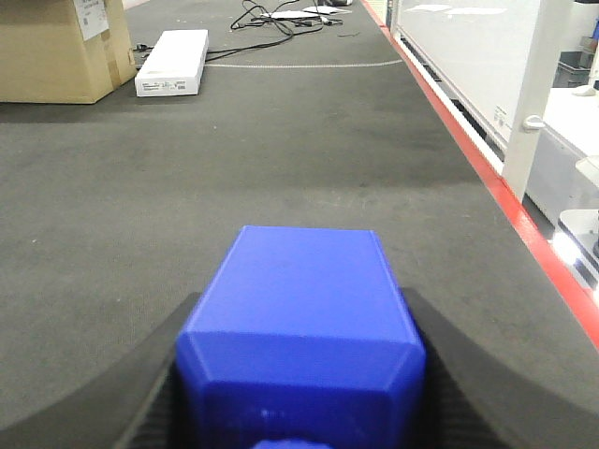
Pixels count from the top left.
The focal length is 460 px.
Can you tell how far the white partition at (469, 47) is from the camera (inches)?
About 36.9 in.

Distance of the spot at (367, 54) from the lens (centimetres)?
About 141.0 cm from the camera.

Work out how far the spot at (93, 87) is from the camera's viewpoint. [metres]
Somewhere near 1.044 m.

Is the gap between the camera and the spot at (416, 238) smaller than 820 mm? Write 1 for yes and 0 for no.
1

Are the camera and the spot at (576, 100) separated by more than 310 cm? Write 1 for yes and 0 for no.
0

